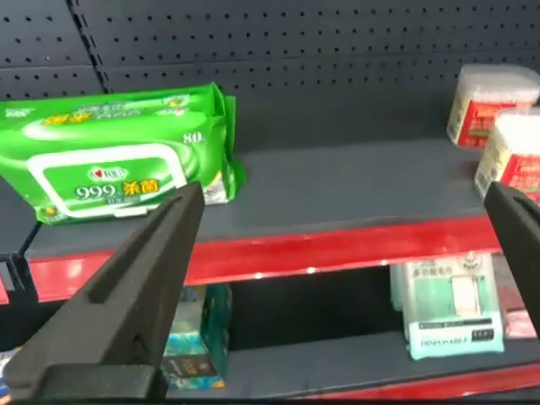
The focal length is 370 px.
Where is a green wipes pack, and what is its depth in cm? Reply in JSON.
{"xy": [92, 153], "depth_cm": 29.5}
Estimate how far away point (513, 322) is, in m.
0.694
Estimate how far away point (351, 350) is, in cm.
67.0
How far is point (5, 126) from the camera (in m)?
0.288
